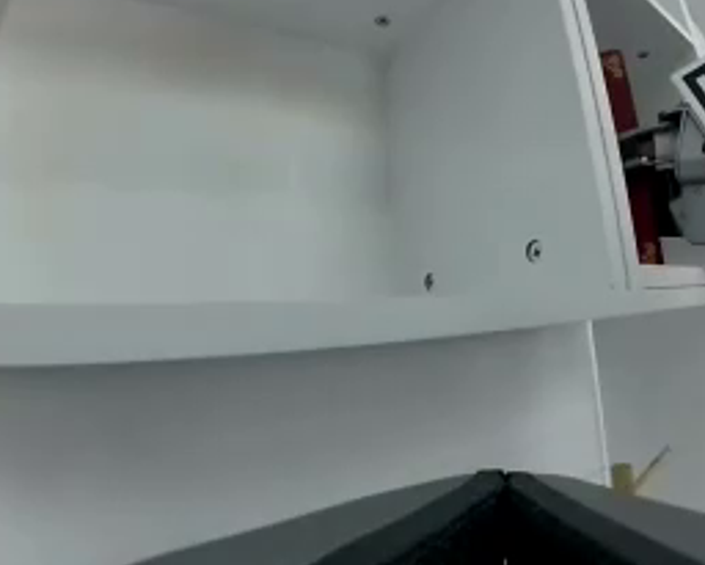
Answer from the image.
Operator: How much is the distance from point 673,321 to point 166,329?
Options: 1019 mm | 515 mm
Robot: 515 mm
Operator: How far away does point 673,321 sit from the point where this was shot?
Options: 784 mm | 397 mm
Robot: 397 mm
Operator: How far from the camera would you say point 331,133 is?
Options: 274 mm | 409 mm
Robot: 409 mm
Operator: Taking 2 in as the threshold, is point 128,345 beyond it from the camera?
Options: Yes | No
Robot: Yes
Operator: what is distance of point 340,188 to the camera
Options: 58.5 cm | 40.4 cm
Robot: 40.4 cm
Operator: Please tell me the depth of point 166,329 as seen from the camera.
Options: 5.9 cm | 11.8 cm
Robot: 11.8 cm
